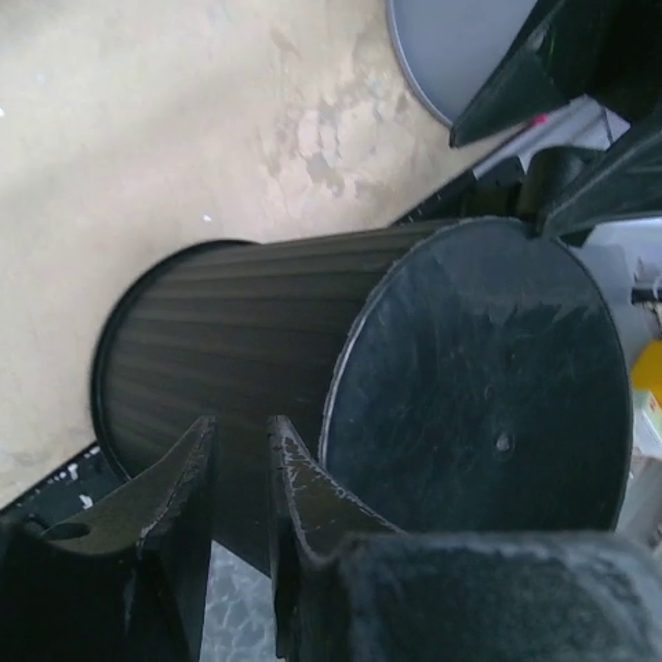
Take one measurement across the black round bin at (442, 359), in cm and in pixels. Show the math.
Real size: about 33.7 cm
Edges: (95, 425), (624, 359)
Size in the image = sqrt((624 - 95)^2 + (425 - 359)^2) = 533 px
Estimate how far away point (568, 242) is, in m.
0.470
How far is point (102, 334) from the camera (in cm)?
40.2
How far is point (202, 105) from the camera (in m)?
0.433
